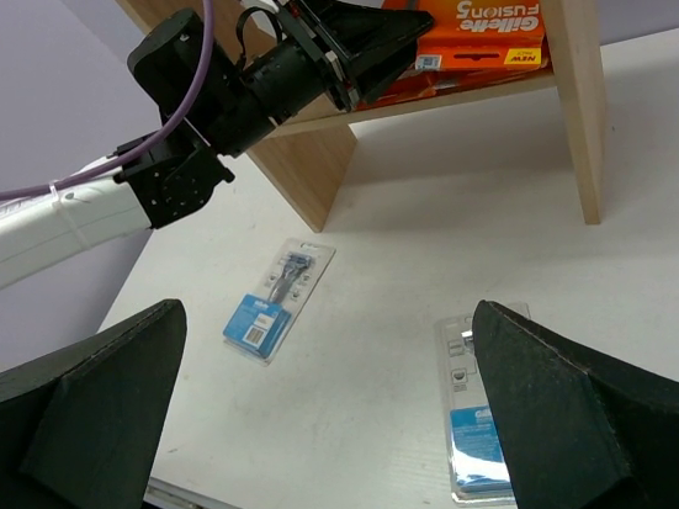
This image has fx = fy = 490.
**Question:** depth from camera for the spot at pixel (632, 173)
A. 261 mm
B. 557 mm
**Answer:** B

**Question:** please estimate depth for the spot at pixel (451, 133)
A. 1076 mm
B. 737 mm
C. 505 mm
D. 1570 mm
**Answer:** B

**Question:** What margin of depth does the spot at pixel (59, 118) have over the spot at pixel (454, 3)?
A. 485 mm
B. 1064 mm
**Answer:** A

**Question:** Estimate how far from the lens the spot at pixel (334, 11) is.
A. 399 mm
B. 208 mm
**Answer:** A

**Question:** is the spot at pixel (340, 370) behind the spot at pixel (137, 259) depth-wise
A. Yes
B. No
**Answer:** B

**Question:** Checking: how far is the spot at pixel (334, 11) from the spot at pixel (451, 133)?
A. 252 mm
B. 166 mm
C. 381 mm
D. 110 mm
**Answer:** C

